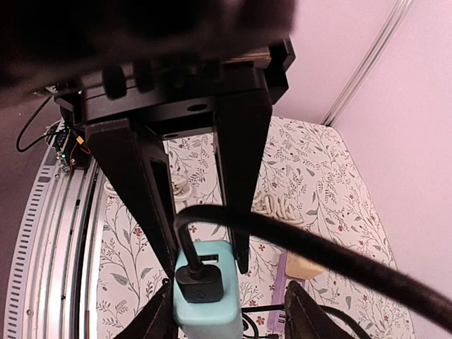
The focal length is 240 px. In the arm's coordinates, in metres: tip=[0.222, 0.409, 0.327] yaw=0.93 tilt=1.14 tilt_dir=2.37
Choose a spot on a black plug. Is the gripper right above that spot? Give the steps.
Black plug: pixel (201, 286)
Going straight down, the gripper lands at: (229, 292)
Error right in the image: about -0.015 m
Error up in the image: about -0.003 m
Image right, in the arm's axes = (cos(yaw), sin(yaw)) = (cos(0.93), sin(0.93)) = (0.598, 0.802)
Image up, in the arm's axes = (-sin(yaw), cos(yaw)) = (-0.802, 0.598)
Move = error right * image right + error up * image up = -0.015 * (0.598, 0.802) + (-0.003) * (-0.802, 0.598) = (-0.007, -0.014) m
Goal = tip + move = (0.222, 0.409) + (-0.007, -0.014) = (0.215, 0.395) m
Length of the move = sqrt((-0.007)^2 + (-0.014)^2) = 0.016 m
Lined up (within 0.02 m)? 0.016 < 0.02, so yes
